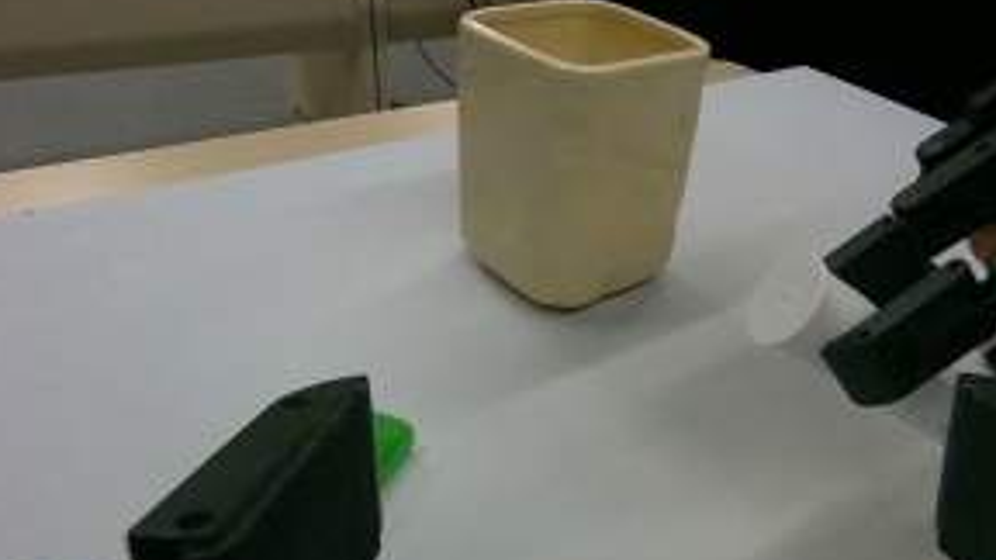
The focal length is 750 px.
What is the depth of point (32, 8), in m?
1.368
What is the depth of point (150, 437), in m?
0.260
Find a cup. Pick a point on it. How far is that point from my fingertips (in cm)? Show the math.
Where the fingertips would meet: at (665, 413), depth ≈ 11.4 cm
Cup: at (579, 70), depth ≈ 26.7 cm
Forward = object depth − fingertip depth = 26.7 − 11.4 = 15.3 cm
Right of the fingertips ≈ -1.8 cm
Down from the fingertips ≈ -11.2 cm
Distance = √(forward² + right² + down²) = √(15.3² + (-1.8)² + (-11.2)²) = 19.0 cm
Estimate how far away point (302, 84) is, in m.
1.940
